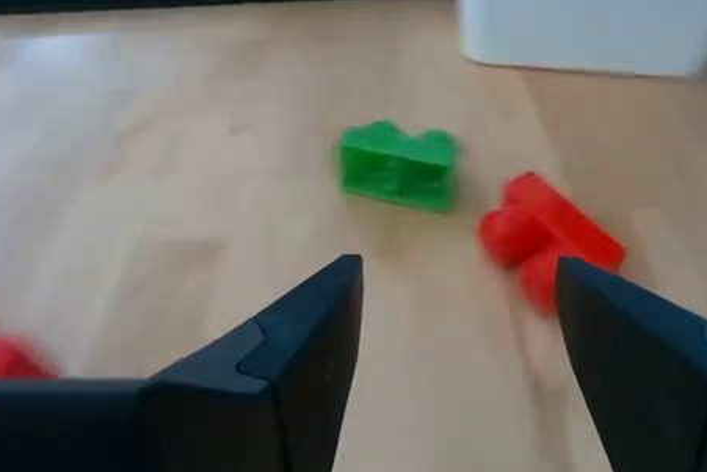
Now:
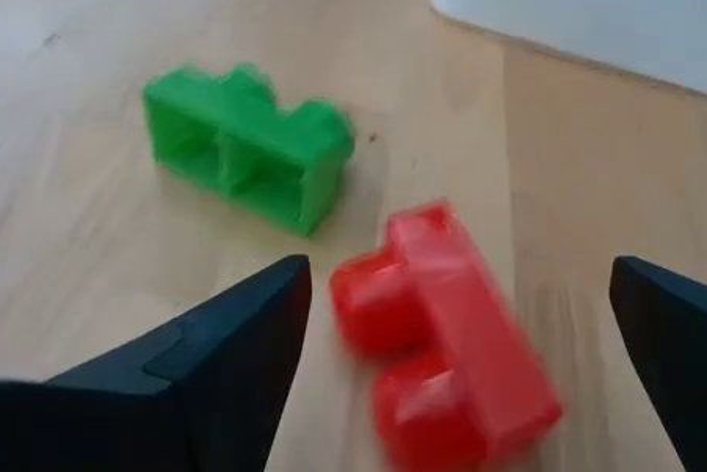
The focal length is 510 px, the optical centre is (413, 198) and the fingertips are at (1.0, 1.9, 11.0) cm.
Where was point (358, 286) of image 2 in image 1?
[497, 224]
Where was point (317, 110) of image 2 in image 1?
[437, 135]
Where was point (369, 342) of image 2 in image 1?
[512, 253]
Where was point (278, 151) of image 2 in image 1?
[430, 162]
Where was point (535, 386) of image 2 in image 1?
[609, 243]
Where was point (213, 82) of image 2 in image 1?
[370, 132]
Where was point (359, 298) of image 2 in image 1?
[501, 230]
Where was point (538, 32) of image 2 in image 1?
[544, 60]
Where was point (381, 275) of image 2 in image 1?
[511, 214]
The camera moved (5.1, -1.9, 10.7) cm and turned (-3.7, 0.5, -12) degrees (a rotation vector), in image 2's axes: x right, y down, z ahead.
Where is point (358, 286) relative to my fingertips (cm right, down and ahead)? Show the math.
In image 1: (497, 224)
Lens distortion: small
Without the rotation = (497, 224) rotated by (3.7, -0.5, 12) degrees = (488, 208)
Shift in x = 488 - 358 = 130 px
Pixels from centre = 488 - 413 = 75 px
Depth = (focal length × move right - pixels from centre × move ahead) / shift = (510 × 5.1 - 75 × 10.7) / 130 = (2601 - 802.5) / 130 = 1798.5 / 130 = 13.8 cm
Right of the camera = (x - centre x) × depth / focal length = (358 - 413) × 13.8 / 510 = -1.5 cm
Down from the camera = (y - centre y) × depth / focal length = (286 - 198) × 13.8 / 510 = 2.4 cm
From the fingertips = (right, down, depth) - fingertips = (-1.5, 2.4, 13.8) - (1.0, 1.9, 11.0) = (-2.5, 0.5, 2.8) cm
Between the fingers? no
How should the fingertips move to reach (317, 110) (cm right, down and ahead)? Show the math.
In image 1: (437, 135)
Lens distortion: small
Without the rotation = (437, 135) rotated by (3.7, -0.5, 12) degrees = (449, 108)
Shift in x = 449 - 317 = 132 px
Pixels from centre = 449 - 413 = 36 px
Depth = (focal length × move right - pixels from centre × move ahead) / shift = (510 × 5.1 - 36 × 10.7) / 132 = (2601 - 385.2) / 132 = 2215.8 / 132 = 16.8 cm
Right of the camera = (x - centre x) × depth / focal length = (317 - 413) × 16.8 / 510 = -3.2 cm
Down from the camera = (y - centre y) × depth / focal length = (110 - 198) × 16.8 / 510 = -2.9 cm
From the fingertips = (right, down, depth) - fingertips = (-3.2, -2.9, 16.8) - (1.0, 1.9, 11.0) = (-4.2, -4.8, 5.8) cm
Between the fingers? no
